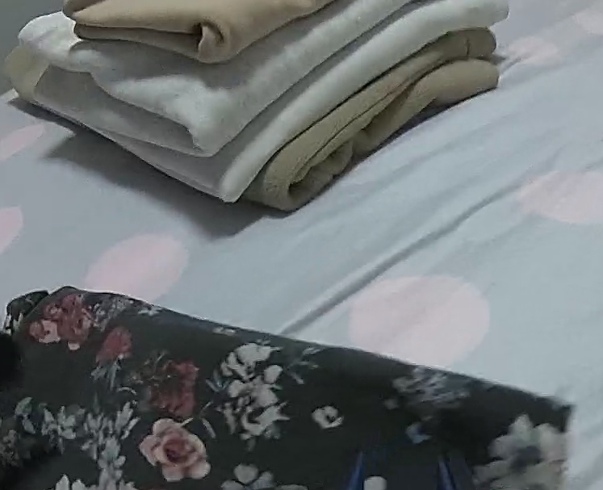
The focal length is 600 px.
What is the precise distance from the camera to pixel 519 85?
46.4 centimetres

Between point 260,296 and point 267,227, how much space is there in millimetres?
58

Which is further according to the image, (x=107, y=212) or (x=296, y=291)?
(x=107, y=212)

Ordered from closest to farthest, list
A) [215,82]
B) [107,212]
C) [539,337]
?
1. [539,337]
2. [215,82]
3. [107,212]

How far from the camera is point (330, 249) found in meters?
0.324

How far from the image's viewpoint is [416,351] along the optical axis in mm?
258

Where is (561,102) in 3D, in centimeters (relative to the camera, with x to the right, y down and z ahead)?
(20.0, -11.8, 43.3)

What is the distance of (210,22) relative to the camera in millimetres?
298

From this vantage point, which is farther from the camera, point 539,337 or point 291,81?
point 291,81

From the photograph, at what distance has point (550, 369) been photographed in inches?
9.38

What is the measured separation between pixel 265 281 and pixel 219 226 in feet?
0.207

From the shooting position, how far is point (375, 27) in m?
0.391

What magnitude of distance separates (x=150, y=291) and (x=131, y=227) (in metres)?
0.071

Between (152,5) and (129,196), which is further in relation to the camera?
(129,196)

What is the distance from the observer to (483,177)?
36.1 cm

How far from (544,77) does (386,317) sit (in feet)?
1.036

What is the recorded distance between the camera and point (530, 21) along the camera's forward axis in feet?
1.963

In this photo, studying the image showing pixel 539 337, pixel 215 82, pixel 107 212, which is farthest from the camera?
pixel 107 212

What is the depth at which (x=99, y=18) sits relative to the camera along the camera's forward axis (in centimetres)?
31.3

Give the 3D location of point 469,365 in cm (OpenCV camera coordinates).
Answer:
(7.2, 5.2, 24.8)

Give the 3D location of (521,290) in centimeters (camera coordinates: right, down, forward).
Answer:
(10.8, 2.1, 28.0)

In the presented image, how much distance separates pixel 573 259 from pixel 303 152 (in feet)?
0.540

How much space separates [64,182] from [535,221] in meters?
0.347
